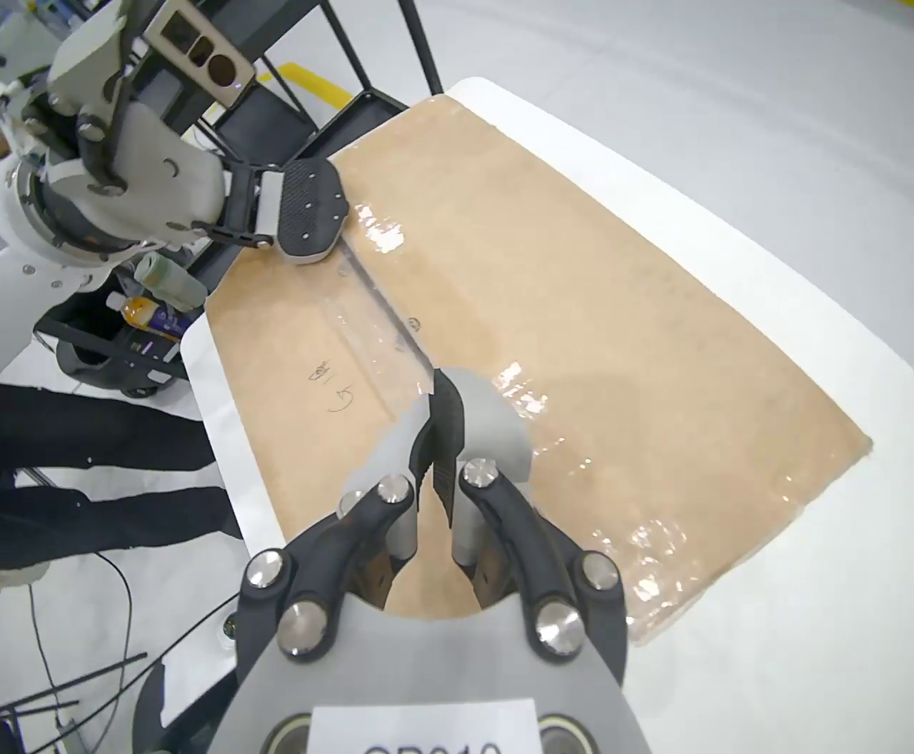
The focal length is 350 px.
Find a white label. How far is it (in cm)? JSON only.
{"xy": [480, 726], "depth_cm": 4.6}
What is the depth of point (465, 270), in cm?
19.2
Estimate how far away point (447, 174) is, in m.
0.219
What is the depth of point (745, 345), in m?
0.139
